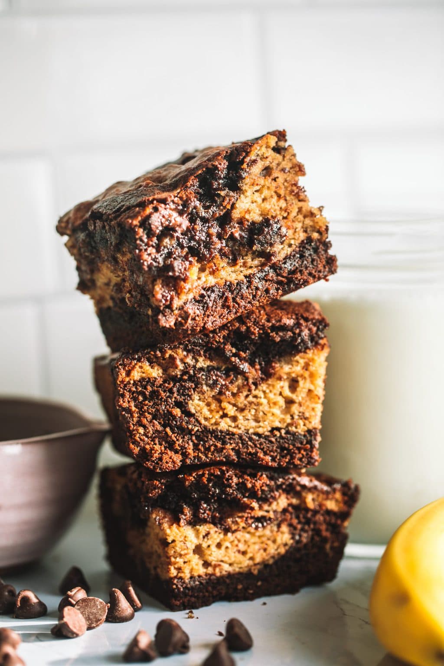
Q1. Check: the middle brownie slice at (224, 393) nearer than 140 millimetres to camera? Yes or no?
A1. No.

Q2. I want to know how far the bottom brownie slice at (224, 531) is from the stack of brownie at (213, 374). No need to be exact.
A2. Around 41 millimetres.

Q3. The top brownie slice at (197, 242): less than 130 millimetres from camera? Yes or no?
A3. No.

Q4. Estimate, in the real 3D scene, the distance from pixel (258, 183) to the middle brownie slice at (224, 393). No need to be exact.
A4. Around 54 millimetres.

